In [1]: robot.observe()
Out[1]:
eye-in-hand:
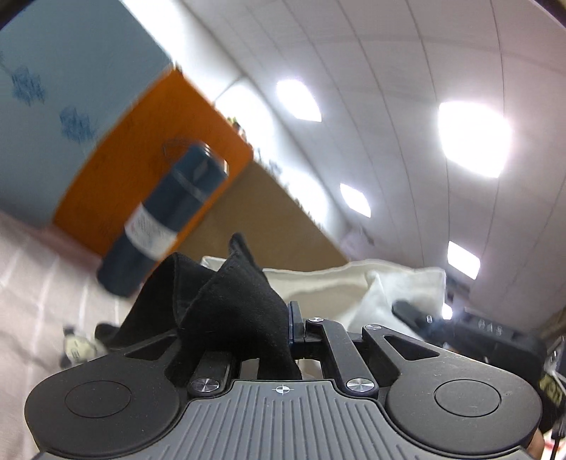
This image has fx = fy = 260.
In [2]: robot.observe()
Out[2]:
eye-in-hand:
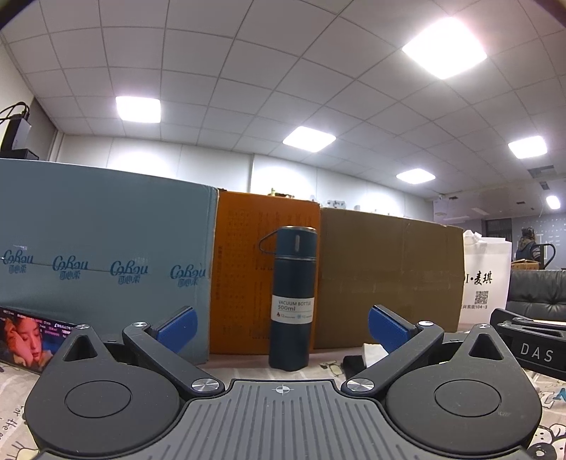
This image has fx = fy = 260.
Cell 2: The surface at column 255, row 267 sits 45 cm from the camera.
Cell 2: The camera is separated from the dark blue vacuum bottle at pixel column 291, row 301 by 39 cm.
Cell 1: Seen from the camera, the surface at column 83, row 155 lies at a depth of 24 cm.
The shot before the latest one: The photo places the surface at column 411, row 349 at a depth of 8 cm.
